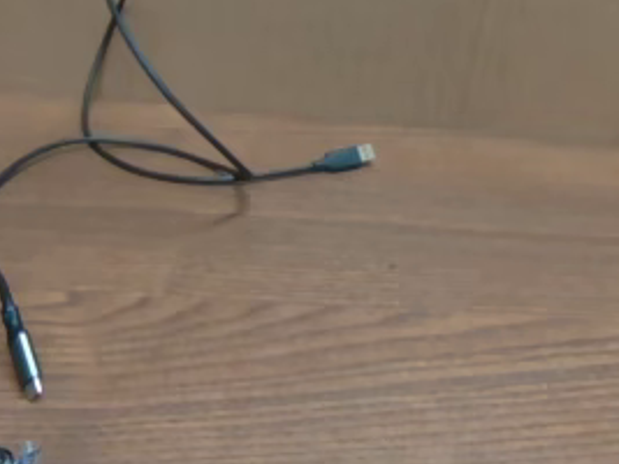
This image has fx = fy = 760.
Q: depth of the surface at (209, 214)
A: 47.8 centimetres
Q: depth of the surface at (22, 161)
A: 51.2 centimetres
Q: depth of the surface at (476, 300)
A: 42.0 centimetres
Q: depth of the surface at (17, 430)
A: 32.0 centimetres
Q: depth of the surface at (17, 263)
A: 41.9 centimetres
Q: depth of the surface at (402, 61)
A: 59.3 centimetres
Q: Please report the distance between the lens and the surface at (128, 38).
A: 58.3 centimetres
